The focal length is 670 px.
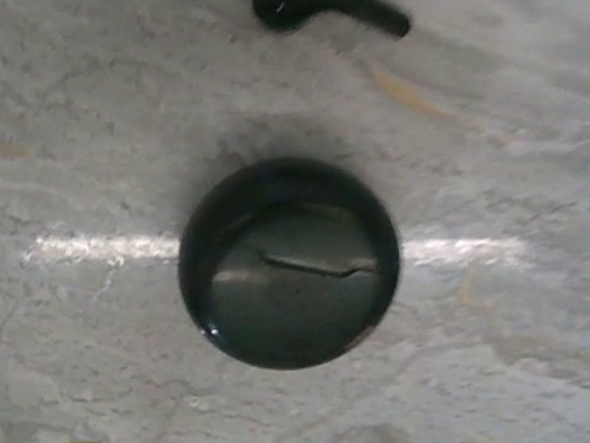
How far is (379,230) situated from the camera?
0.465ft

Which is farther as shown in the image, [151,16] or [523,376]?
[523,376]

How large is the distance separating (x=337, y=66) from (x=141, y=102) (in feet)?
0.139

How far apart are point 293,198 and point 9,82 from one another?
0.063 m

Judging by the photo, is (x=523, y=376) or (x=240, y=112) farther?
(x=523, y=376)

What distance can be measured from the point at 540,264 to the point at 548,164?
2.7 centimetres

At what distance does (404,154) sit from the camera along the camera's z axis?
0.504 ft

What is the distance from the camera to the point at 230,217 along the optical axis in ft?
0.453

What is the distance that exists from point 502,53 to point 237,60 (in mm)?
58

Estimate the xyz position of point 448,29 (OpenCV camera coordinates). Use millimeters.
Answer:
(33, -41, 144)

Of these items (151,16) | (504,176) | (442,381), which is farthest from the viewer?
(442,381)

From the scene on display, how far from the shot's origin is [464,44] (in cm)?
14.5

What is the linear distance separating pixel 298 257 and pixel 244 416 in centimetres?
6.1

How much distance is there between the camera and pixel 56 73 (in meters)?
0.134

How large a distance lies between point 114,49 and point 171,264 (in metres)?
0.051

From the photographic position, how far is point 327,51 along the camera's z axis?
141mm

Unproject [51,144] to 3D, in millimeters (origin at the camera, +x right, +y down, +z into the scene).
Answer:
(-52, -16, 140)

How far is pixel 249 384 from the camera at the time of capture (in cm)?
17.3

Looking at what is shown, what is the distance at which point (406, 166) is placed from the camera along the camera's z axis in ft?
0.509

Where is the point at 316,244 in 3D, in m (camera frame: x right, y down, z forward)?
(0.004, 0.005, 0.138)

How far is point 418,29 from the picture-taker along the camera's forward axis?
0.468 ft

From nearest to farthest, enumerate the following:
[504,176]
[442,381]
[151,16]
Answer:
[151,16]
[504,176]
[442,381]
